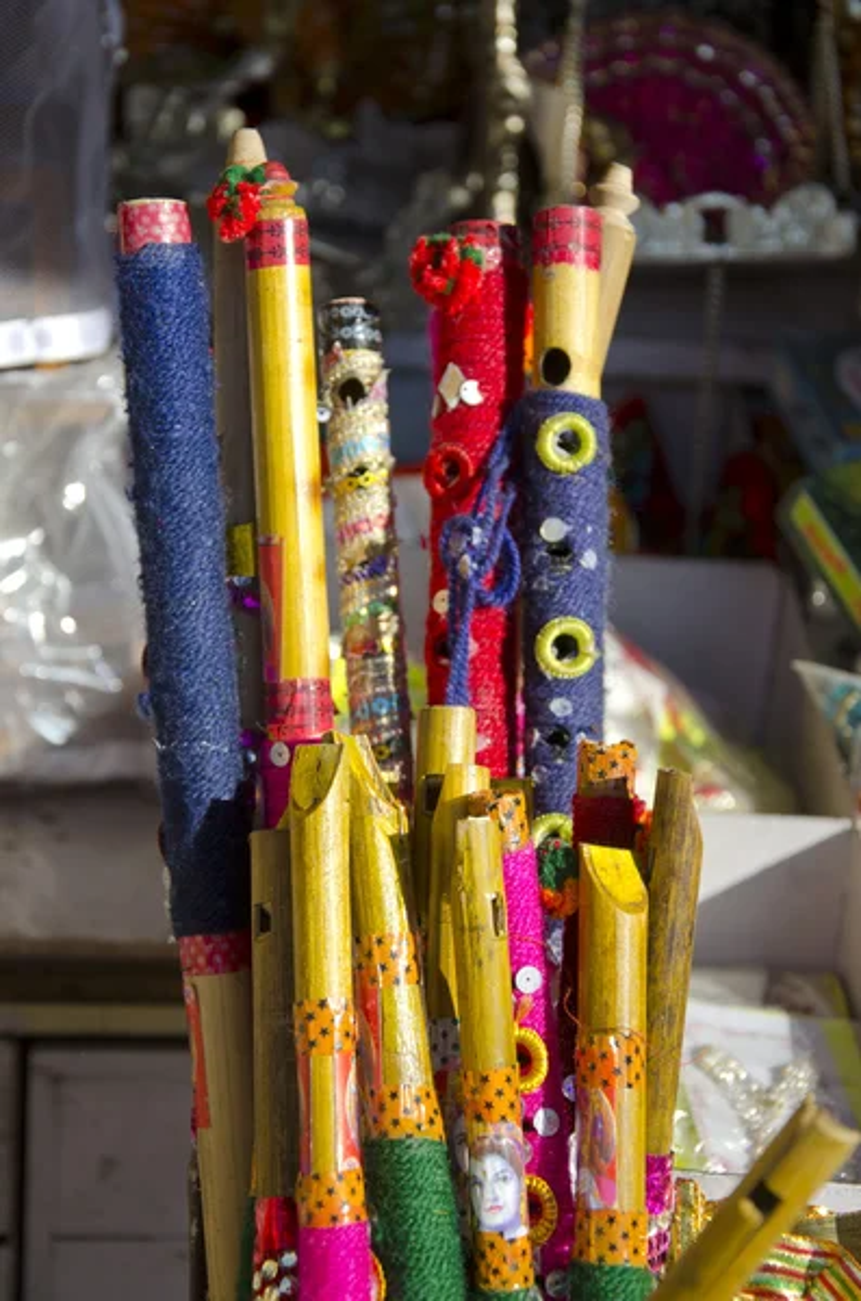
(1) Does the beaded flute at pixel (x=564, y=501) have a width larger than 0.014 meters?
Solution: Yes
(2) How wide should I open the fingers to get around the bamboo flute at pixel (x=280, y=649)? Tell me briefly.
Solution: The width across the bamboo flute at pixel (x=280, y=649) works out to 0.019 meters.
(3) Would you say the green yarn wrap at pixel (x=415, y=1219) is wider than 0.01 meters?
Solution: Yes
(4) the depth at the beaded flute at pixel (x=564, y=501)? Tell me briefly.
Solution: The distance from the camera to the beaded flute at pixel (x=564, y=501) is 0.710 meters.
